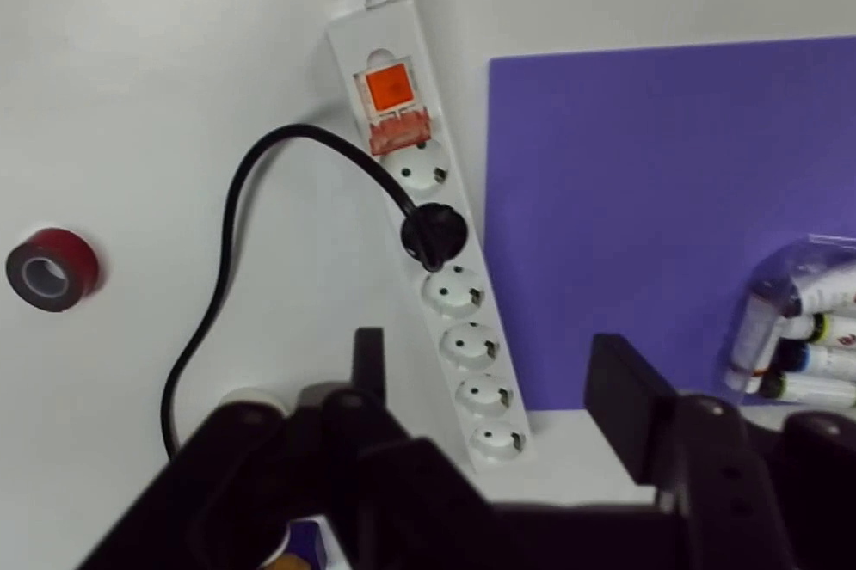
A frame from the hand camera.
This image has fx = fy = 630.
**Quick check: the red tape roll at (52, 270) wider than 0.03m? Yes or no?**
yes

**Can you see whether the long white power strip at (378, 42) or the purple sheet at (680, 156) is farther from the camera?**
purple sheet

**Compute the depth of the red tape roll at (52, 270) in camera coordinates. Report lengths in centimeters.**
41.2

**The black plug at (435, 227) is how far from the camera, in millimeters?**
363

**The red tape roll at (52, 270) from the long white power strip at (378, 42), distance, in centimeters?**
25.6

